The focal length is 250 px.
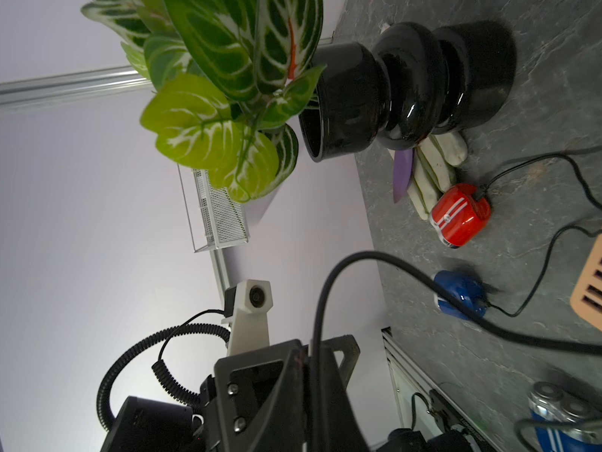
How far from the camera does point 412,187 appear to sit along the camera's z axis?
38.7 cm

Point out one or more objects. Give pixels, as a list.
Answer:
- black cable [335, 274]

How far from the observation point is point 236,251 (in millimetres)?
645

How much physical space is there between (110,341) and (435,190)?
0.758 meters

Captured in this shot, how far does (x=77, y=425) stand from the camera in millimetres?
619

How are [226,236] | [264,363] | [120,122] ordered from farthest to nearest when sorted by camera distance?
[120,122], [226,236], [264,363]

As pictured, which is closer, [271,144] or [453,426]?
[271,144]

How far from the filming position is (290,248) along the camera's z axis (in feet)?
2.151

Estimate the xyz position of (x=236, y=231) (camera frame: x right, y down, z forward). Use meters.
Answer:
(-0.135, 0.009, 0.541)

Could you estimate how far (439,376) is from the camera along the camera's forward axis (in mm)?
458

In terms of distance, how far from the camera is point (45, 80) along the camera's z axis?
55.3cm

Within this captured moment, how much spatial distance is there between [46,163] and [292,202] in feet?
1.858

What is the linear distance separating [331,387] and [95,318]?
2.452 feet

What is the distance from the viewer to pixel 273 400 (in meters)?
0.072

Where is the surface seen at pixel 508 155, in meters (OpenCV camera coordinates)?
(0.200, -0.063, 0.236)

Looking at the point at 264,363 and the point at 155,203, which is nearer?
the point at 264,363

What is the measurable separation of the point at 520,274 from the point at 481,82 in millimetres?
180

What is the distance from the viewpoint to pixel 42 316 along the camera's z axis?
0.601 m
